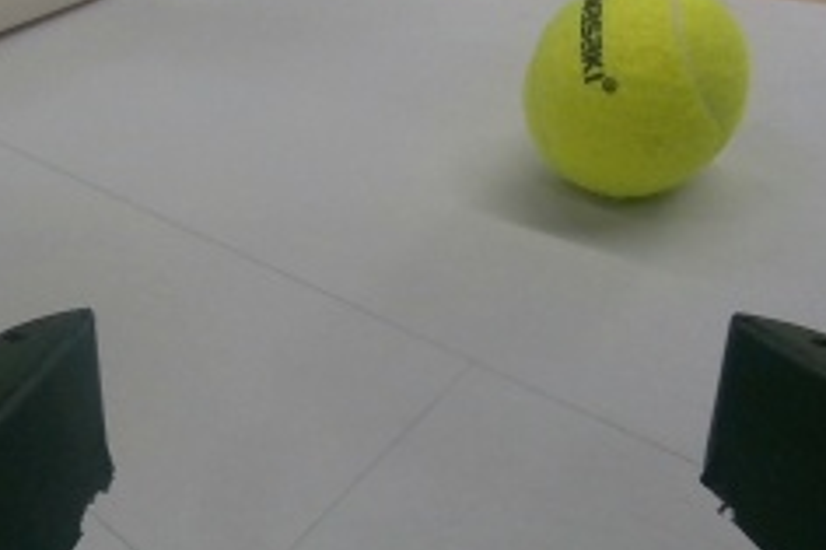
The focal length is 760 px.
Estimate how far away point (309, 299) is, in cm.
22.9
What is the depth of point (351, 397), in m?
0.20
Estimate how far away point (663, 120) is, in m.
0.22
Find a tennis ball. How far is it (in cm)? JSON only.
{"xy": [638, 75], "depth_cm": 21.2}
